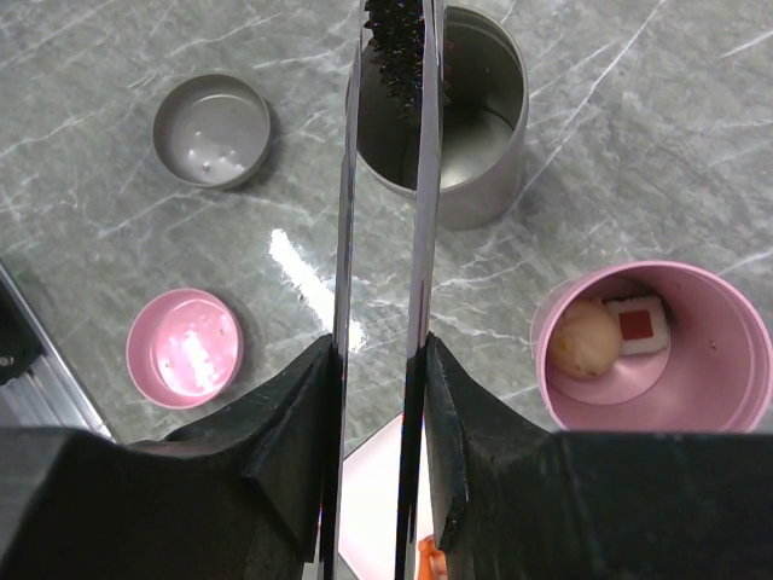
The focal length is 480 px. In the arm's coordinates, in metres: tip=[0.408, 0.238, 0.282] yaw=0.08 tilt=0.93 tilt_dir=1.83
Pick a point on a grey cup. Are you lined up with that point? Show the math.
Grey cup: at (487, 111)
Spot straight below the gripper: (468, 320)
Gap right in the image ≈ 0.020 m
Gap up in the image ≈ 0.168 m
Image right, in the arm's axes = (cos(yaw), sin(yaw)) = (cos(0.08), sin(0.08)) = (0.997, 0.080)
Image up, in the arm's axes = (-sin(yaw), cos(yaw)) = (-0.080, 0.997)
Move = gap right × image right + gap up × image up = 0.020 × (0.997, 0.080) + 0.168 × (-0.080, 0.997) = (0.006, 0.169) m
Goal = tip + move = (0.408, 0.238) + (0.006, 0.169) = (0.414, 0.407) m
Distance to move = √(0.006² + 0.169²) = 0.169 m
Lined up (within 0.02 m)? 0.169 ≥ 0.02, so no
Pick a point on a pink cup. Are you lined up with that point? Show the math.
Pink cup: at (709, 383)
Spot straight below the gripper: (468, 320)
Gap right in the image ≈ 0.152 m
Gap up in the image ≈ -0.033 m
Image right, in the arm's axes = (cos(yaw), sin(yaw)) = (cos(0.08), sin(0.08)) = (0.997, 0.080)
Image up, in the arm's axes = (-sin(yaw), cos(yaw)) = (-0.080, 0.997)
Move = gap right × image right + gap up × image up = 0.152 × (0.997, 0.080) + (-0.033) × (-0.080, 0.997) = (0.154, -0.021) m
Goal = tip + move = (0.408, 0.238) + (0.154, -0.021) = (0.562, 0.217) m
Distance to move = √(0.154² + (-0.021)²) = 0.155 m
Lined up (within 0.02 m)? 0.155 ≥ 0.02, so no
